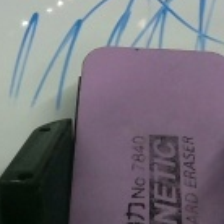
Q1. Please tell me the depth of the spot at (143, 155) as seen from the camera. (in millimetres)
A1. 88 millimetres.

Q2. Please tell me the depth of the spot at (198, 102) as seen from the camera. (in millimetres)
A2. 95 millimetres.

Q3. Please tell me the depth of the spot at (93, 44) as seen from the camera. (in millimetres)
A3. 154 millimetres.

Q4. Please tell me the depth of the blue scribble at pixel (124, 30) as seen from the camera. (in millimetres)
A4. 158 millimetres.

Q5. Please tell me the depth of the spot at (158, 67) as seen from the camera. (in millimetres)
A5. 101 millimetres.

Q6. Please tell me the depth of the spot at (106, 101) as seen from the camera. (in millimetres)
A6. 95 millimetres.

